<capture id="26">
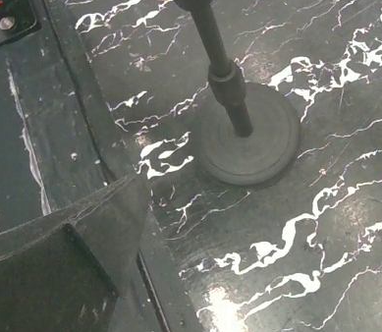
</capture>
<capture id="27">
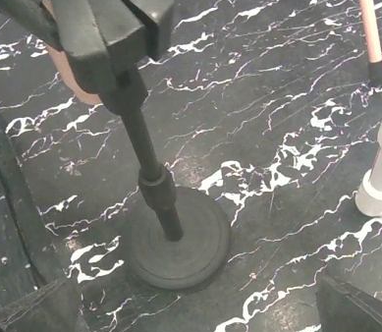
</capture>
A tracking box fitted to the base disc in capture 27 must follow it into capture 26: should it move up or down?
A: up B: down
A: up
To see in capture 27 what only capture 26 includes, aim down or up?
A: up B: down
B: down
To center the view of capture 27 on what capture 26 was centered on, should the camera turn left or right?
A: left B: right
A: left
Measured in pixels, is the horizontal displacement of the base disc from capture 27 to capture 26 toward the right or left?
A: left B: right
B: right
